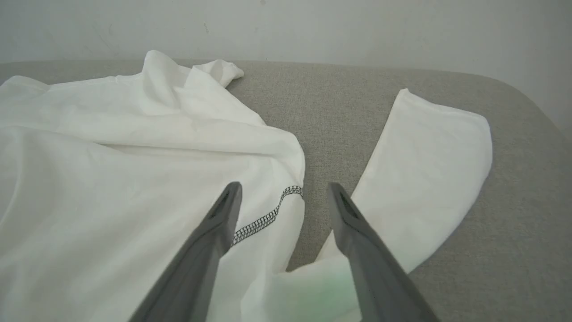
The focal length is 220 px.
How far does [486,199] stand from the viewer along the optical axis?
19.1cm

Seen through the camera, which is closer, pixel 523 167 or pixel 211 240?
pixel 211 240

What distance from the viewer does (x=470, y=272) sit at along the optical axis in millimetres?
155

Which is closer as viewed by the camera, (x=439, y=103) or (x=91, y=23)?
(x=439, y=103)

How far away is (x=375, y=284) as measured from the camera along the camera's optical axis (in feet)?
0.21

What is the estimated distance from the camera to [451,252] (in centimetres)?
16.3

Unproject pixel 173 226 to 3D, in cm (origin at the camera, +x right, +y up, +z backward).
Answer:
(-8.4, -5.1, -16.7)

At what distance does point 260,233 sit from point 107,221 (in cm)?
11.7

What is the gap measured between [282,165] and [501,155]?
0.24 meters

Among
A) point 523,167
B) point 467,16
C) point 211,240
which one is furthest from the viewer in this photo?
point 467,16

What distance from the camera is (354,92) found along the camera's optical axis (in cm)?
29.0

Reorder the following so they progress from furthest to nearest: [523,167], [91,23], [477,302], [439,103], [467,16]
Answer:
1. [91,23]
2. [467,16]
3. [439,103]
4. [523,167]
5. [477,302]

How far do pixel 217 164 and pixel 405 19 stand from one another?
17.41 inches

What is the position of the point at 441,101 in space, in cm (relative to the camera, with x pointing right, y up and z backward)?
(20.8, 7.8, -28.5)

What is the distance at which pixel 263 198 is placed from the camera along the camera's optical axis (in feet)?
0.56

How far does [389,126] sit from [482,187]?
102 millimetres

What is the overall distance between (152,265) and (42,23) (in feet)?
2.27

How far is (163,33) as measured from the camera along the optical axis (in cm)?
47.3

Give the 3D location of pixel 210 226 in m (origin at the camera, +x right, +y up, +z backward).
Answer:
(-0.027, -0.024, -0.080)

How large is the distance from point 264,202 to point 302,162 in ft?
0.15

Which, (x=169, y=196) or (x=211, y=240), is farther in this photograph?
(x=169, y=196)

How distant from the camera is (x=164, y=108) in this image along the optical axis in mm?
236

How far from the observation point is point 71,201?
6.66 inches
